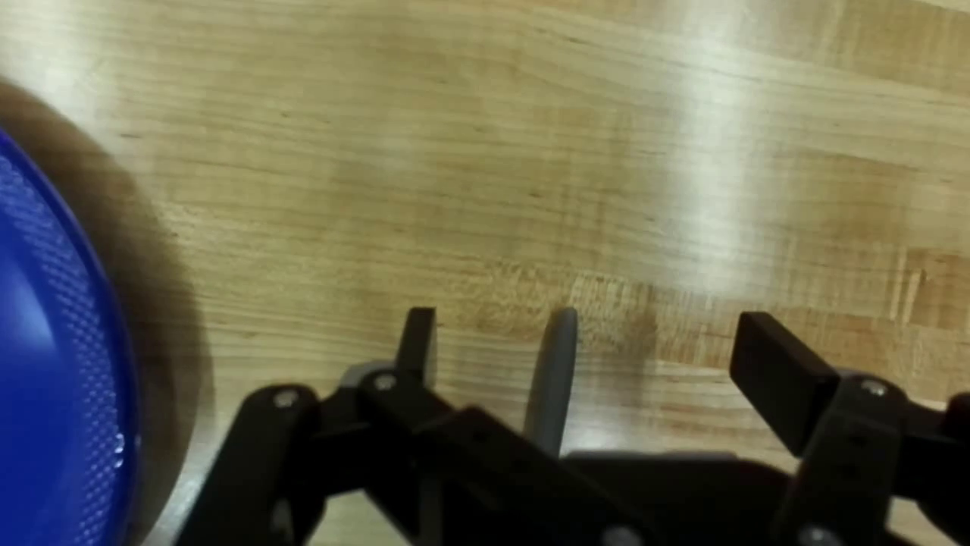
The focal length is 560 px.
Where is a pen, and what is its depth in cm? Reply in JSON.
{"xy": [555, 379], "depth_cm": 18.6}
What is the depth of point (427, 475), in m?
0.09
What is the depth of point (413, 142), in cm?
17.5
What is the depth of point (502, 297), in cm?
18.4
